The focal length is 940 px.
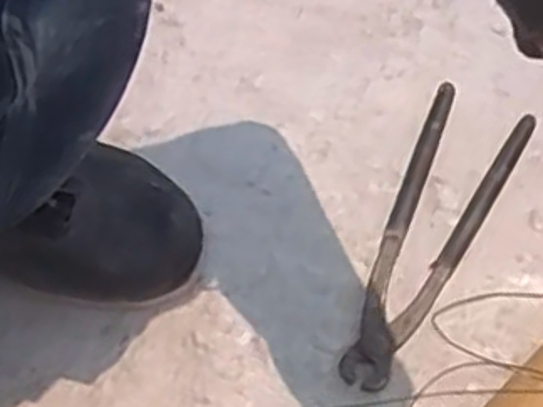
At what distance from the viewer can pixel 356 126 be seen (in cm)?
66.9

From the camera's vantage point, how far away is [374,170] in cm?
65.1

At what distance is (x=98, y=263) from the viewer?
596mm

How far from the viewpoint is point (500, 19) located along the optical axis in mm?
696

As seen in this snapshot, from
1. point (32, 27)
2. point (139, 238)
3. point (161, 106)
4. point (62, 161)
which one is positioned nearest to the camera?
point (32, 27)

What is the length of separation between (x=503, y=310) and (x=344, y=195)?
13.1cm

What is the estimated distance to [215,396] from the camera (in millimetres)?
595

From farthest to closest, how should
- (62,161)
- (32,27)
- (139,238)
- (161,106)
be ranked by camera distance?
(161,106) > (139,238) > (62,161) > (32,27)

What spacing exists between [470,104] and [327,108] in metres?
0.10

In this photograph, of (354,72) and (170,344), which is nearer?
(170,344)

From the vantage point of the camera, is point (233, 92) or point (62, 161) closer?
point (62, 161)

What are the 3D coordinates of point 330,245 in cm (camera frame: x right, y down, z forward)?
(4.0, 2.8, 63.3)

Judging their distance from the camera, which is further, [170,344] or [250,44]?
[250,44]

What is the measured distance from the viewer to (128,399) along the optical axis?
0.60 metres

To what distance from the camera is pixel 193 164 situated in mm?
652

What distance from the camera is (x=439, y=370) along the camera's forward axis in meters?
0.60

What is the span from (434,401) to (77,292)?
23.5 centimetres

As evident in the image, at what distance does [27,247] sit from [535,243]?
33.1cm

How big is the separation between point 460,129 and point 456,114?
0.49 inches

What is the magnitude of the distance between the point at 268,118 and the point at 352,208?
90mm

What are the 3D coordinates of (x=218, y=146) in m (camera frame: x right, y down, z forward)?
(-0.037, -0.039, 0.656)

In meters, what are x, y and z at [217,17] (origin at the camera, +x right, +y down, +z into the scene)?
(-0.041, -0.139, 0.707)

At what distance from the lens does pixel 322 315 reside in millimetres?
614
